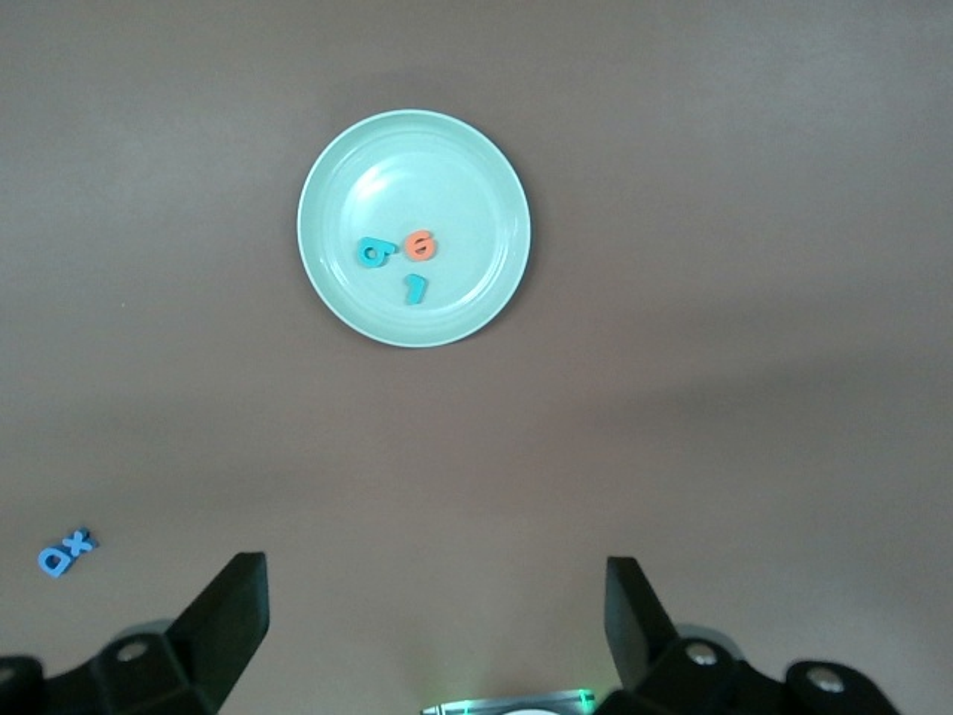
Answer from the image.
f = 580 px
Query: Is the blue plate more than 400mm in width?
Result: Nope
